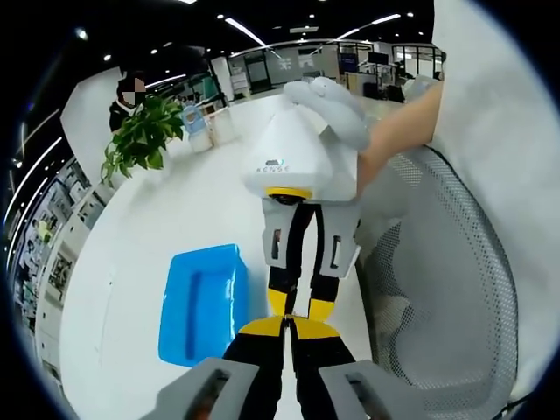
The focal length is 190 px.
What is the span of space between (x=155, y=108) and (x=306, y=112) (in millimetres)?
656

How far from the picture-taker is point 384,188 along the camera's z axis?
0.891 feet

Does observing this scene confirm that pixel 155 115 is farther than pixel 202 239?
Yes

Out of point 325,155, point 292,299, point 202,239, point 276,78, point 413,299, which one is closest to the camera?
point 325,155

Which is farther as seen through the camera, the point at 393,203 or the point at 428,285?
the point at 393,203

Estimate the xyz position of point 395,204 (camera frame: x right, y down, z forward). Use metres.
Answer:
(0.160, -0.034, 0.251)

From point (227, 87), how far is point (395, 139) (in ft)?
19.310

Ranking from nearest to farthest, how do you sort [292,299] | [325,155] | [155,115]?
[325,155] < [292,299] < [155,115]

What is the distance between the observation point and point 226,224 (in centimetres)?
35.3

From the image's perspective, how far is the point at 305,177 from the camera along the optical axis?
3.52 inches

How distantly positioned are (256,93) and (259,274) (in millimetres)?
5973

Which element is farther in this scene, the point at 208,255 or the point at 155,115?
the point at 155,115

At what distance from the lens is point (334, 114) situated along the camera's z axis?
7.7 centimetres

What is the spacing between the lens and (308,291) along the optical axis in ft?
0.795

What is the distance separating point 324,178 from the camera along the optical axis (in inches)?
3.64

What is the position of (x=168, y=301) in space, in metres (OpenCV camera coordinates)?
(-0.175, 0.107, 0.206)

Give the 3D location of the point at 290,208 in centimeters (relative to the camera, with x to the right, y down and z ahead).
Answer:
(0.0, -1.5, 15.6)

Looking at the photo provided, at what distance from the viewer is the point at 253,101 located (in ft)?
4.049

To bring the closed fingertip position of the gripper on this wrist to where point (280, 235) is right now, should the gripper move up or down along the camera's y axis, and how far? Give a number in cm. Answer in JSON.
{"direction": "up", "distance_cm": 5.0}

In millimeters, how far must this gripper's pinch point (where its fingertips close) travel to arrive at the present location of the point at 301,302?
126

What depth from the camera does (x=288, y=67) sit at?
381.7 centimetres

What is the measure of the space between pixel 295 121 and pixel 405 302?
242mm

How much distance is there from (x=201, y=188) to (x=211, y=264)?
0.282 metres

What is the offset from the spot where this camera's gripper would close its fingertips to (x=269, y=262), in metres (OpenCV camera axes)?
(-0.022, -0.026, 0.050)

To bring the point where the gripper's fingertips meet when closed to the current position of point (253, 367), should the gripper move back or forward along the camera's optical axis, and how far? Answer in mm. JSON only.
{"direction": "back", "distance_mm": 65}

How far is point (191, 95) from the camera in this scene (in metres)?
3.506

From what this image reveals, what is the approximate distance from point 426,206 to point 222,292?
31.1 cm
